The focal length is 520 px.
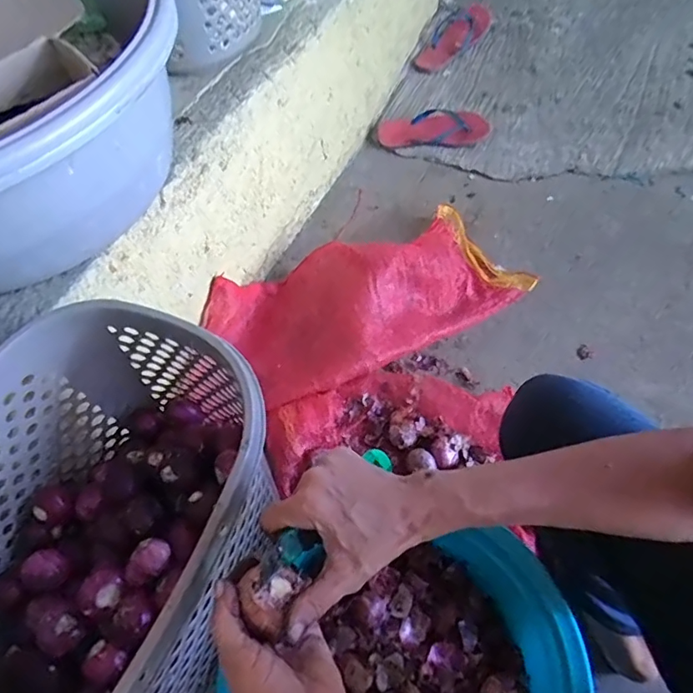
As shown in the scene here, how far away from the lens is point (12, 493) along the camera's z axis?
633mm

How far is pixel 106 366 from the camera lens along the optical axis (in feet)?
2.086

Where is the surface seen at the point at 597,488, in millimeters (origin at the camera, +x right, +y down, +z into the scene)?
(175, 99, 362)

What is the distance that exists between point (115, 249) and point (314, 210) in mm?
578

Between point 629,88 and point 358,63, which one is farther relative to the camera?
point 629,88

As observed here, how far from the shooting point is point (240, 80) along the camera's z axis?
2.943ft

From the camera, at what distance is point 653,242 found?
1097 mm

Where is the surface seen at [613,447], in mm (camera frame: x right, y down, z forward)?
(190, 72, 370)

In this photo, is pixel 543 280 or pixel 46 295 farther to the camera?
pixel 543 280

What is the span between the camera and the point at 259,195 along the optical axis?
99.2 centimetres

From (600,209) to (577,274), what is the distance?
21.4 centimetres

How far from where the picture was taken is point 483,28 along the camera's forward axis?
4.889 ft

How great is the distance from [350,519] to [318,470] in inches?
1.72

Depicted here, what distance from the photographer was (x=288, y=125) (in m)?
0.999

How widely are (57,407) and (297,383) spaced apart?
1.331 ft

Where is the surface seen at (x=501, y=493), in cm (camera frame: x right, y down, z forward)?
(11.1, 10.6, 37.3)

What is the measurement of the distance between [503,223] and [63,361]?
36.11 inches

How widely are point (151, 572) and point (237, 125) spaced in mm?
679

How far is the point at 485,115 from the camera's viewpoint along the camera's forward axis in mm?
1314

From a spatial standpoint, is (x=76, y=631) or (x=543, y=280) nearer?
(x=76, y=631)

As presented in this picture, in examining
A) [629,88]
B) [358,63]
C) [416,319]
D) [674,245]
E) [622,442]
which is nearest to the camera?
[622,442]

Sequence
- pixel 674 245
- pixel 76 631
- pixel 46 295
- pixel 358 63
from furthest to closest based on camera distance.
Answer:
pixel 358 63
pixel 674 245
pixel 46 295
pixel 76 631

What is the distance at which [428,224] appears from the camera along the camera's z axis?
3.720 ft
